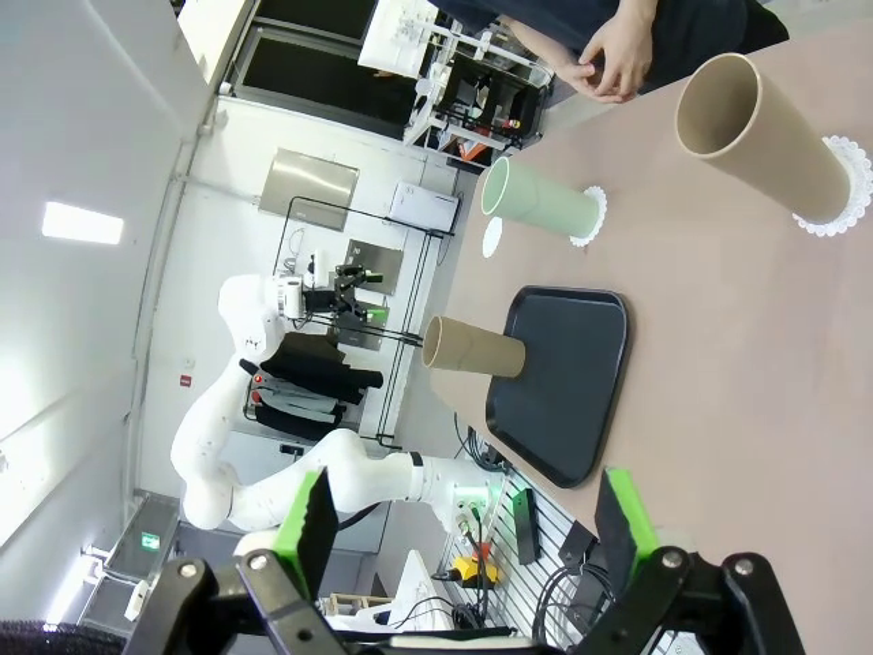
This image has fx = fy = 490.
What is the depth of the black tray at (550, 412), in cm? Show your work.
True size ~ 26.5 cm
Opposite edges: (534, 465), (579, 290)
Size in the image = sqrt((579 - 534)**2 + (465 - 290)**2) = 181 px
Distance from the camera = focal length * true size / size in the image = 490 * 26.5 / 181 = 71.7 cm
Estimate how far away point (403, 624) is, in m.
1.192
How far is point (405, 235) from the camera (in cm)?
459.7
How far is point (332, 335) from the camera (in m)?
4.481
